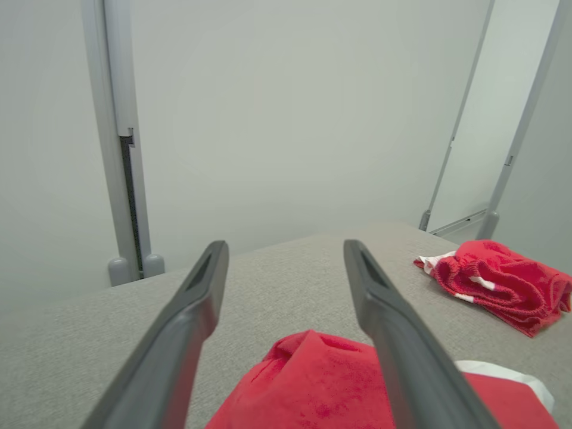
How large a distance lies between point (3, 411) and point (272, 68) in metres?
0.652

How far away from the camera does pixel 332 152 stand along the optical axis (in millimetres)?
811

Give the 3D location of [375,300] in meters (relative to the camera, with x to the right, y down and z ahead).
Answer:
(0.024, 0.023, 0.076)

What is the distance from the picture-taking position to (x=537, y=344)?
0.959 feet

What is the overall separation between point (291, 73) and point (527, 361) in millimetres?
645

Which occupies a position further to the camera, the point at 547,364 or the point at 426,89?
the point at 426,89

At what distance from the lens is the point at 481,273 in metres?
0.338

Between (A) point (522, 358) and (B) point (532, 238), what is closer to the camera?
(A) point (522, 358)

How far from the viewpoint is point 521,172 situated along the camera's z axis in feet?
3.671

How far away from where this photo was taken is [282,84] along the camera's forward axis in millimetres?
657

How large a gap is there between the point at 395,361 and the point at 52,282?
0.692 m

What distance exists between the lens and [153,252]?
63.9cm

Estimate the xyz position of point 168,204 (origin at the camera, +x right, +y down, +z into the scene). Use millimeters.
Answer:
(-247, -21, 616)

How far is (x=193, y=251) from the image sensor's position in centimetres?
68.5

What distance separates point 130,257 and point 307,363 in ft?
1.953

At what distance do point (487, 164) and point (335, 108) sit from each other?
0.938 meters

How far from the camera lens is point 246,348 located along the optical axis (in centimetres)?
25.4

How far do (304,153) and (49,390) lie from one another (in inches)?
26.05

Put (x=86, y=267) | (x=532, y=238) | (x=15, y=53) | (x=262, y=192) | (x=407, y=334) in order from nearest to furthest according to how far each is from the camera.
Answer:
(x=407, y=334) < (x=15, y=53) < (x=86, y=267) < (x=262, y=192) < (x=532, y=238)

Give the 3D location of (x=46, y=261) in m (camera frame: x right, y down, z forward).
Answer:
(-0.449, 0.089, 0.538)

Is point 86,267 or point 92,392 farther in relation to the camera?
point 86,267

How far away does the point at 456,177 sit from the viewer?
1170mm

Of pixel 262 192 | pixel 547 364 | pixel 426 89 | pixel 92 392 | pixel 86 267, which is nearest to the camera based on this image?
pixel 92 392
